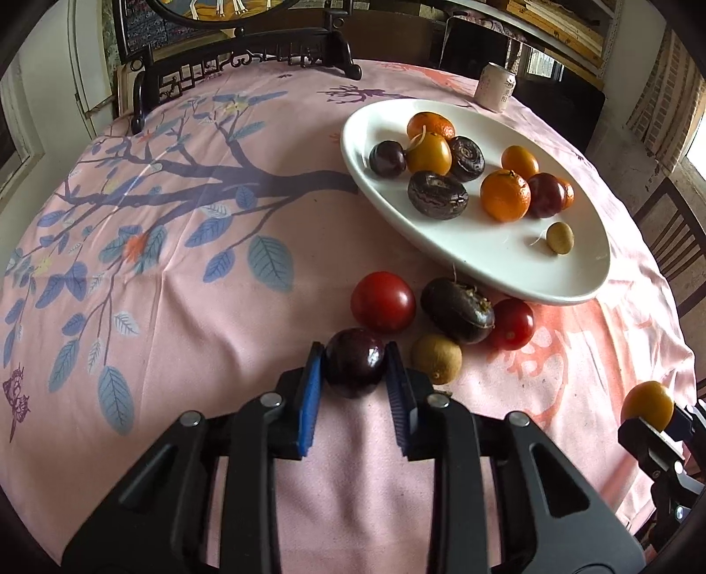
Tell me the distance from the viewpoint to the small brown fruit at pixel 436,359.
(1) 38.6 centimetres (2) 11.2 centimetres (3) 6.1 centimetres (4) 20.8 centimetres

2

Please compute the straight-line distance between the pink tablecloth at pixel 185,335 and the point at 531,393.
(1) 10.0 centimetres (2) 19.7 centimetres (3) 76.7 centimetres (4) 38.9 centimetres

2

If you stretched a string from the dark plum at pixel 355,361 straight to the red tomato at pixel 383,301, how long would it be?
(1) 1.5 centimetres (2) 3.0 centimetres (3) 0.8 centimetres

2

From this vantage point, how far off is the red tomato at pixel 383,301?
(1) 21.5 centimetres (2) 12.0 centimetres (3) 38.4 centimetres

2

